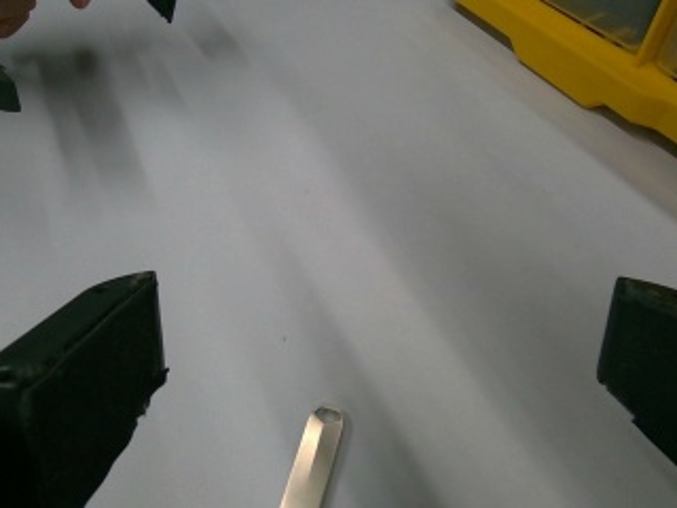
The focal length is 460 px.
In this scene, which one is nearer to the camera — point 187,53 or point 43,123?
point 43,123

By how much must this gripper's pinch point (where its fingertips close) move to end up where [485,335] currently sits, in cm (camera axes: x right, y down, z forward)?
(4.6, 2.3, 5.5)

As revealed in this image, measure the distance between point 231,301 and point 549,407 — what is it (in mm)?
123

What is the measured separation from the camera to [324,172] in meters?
0.223

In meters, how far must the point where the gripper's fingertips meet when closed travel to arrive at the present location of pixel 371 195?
0.104

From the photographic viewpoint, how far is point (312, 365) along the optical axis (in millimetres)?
168

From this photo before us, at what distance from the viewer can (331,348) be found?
171 mm

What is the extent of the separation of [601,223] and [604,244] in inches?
0.41

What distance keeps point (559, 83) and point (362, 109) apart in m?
0.099

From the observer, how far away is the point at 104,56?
310 millimetres

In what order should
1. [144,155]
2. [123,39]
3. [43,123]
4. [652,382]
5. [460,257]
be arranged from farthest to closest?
[123,39], [43,123], [144,155], [460,257], [652,382]

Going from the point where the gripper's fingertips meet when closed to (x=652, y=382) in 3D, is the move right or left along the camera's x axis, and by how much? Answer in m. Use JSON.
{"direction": "right", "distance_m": 0.046}

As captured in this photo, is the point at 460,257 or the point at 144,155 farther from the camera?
the point at 144,155

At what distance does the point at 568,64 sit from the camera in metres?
0.221

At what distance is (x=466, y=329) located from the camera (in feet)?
0.556

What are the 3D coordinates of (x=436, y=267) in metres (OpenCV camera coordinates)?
(0.039, 0.006, 0.185)

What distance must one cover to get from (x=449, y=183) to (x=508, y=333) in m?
0.075

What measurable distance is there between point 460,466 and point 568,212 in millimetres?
113

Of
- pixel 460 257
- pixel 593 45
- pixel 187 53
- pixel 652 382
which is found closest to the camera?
pixel 652 382

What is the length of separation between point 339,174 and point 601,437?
14.7cm

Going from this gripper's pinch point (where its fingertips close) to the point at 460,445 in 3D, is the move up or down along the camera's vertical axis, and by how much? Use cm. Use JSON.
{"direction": "down", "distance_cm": 5.5}

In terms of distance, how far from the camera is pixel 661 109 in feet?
0.632

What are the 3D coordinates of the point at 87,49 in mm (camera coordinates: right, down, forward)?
(-175, -142, 317)

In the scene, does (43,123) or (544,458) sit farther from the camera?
(43,123)

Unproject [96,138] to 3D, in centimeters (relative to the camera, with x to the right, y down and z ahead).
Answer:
(-13.8, -6.6, 26.0)

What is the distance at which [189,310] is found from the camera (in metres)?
0.188

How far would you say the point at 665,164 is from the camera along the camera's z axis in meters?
0.201
